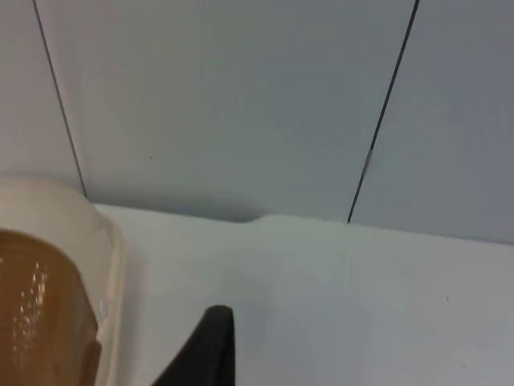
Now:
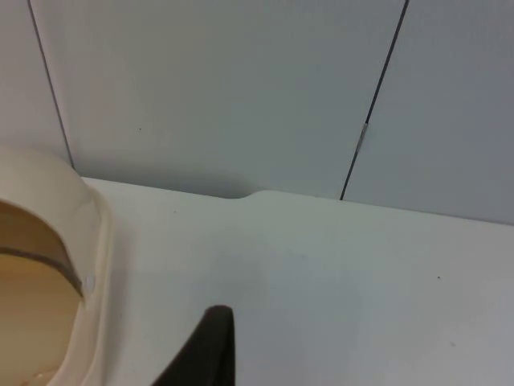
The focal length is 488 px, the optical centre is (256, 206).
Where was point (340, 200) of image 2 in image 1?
[348, 223]
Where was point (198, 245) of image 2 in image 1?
[208, 269]
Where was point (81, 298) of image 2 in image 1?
[94, 324]
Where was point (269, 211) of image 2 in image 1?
[277, 234]
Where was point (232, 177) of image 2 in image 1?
[240, 201]
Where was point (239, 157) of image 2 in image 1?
[247, 181]
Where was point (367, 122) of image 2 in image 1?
[372, 147]
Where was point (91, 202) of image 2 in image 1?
[104, 229]
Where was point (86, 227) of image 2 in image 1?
[99, 254]
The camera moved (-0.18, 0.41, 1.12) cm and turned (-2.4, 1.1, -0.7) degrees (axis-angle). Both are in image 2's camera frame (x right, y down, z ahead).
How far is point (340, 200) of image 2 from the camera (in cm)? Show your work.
Same point in image 1: (348, 223)
Lens distortion: small
Without the rotation = (348, 223) rotated by (2.4, -1.1, 0.7) degrees = (338, 204)
Disparity in y = 204 − 200 = 4 px, too small to triangulate
Depth ≈ 71.4 cm
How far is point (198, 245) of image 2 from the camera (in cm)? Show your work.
Same point in image 1: (208, 269)
Lens distortion: small
Without the rotation = (208, 269) rotated by (2.4, -1.1, 0.7) degrees = (198, 248)
Disparity in y = 248 − 245 = 3 px, too small to triangulate
Depth ≈ 63.9 cm
